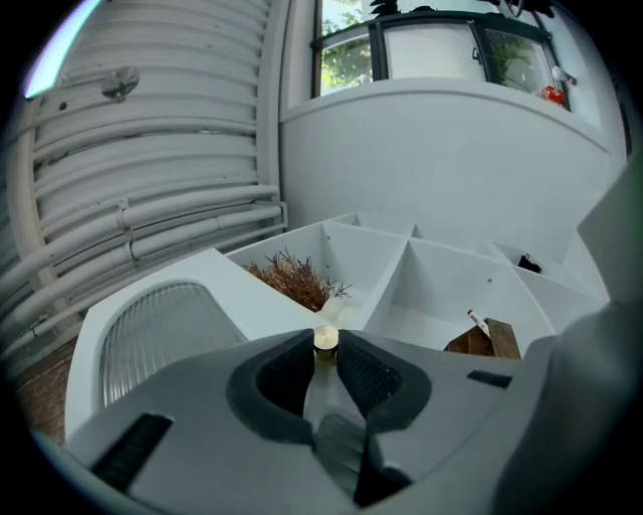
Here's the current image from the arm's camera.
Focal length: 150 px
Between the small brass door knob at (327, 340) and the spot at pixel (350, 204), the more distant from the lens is the spot at pixel (350, 204).
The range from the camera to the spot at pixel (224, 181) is 105.4 centimetres.
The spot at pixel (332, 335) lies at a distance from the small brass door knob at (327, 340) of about 0.5 centimetres.
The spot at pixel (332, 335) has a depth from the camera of 10.2 centimetres.
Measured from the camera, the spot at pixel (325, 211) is 111.6 centimetres away.
